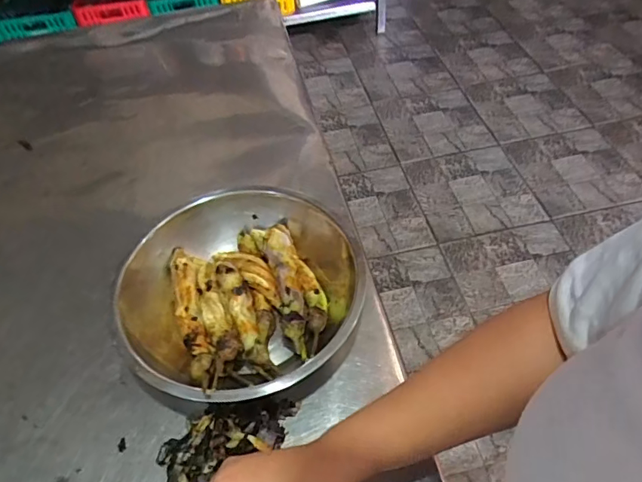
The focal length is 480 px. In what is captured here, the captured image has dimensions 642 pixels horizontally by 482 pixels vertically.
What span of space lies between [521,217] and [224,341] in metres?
1.51

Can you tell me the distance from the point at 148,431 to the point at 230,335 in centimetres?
11.6

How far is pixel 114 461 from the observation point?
1.453 feet

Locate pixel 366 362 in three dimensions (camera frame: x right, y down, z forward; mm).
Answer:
(48, 125, 493)

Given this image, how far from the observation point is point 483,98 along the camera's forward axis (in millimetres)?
2181

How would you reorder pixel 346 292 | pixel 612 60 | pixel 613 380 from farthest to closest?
1. pixel 612 60
2. pixel 346 292
3. pixel 613 380

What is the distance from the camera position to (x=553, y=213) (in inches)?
67.45

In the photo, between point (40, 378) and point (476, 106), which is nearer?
point (40, 378)

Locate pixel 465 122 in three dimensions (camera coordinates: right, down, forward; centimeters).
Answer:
(63.2, -51.5, 207.7)

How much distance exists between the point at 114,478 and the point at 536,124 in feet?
6.89

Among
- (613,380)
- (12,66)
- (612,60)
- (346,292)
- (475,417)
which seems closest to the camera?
(613,380)

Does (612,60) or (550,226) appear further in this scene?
(612,60)

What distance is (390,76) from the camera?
7.656ft

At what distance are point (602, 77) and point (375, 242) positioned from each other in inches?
60.90

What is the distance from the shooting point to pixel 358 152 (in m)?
1.98

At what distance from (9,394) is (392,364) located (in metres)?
0.39

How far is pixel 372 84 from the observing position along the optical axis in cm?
225.8

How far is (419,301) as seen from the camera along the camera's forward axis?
1514mm

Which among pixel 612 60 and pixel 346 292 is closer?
pixel 346 292

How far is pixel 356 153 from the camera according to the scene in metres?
1.97

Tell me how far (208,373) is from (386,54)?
2411 mm

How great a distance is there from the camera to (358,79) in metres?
2.33

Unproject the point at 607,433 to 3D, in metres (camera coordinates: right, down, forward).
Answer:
(0.107, 0.072, 0.176)
